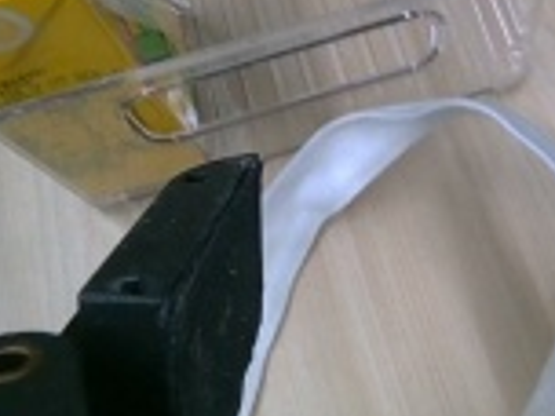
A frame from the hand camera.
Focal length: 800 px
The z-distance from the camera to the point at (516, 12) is 26.2 cm.
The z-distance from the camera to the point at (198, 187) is 9.1 cm.
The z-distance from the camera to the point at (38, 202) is 27.2 cm.
